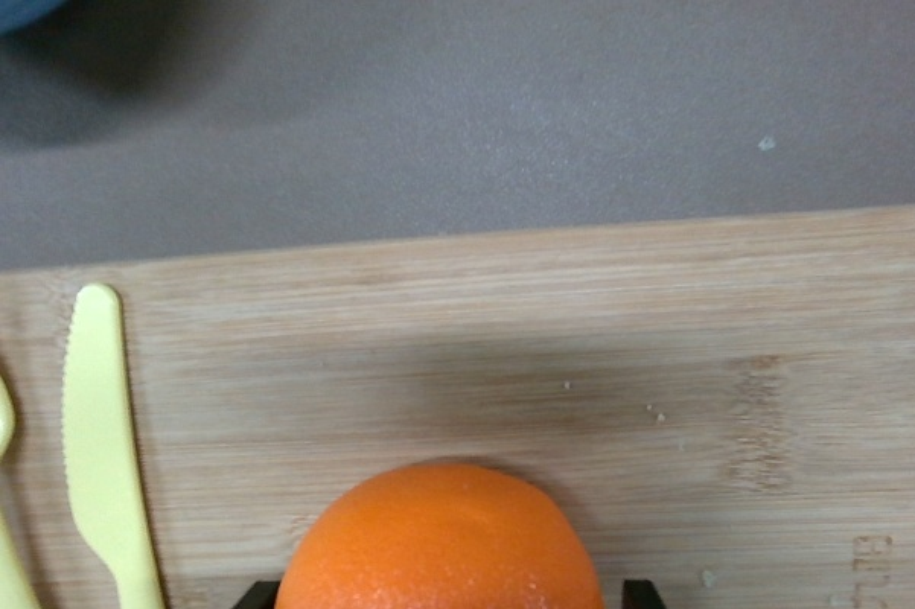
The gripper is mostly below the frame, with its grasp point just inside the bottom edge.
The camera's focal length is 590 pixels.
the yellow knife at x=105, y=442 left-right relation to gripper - Left
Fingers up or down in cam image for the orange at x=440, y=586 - Up
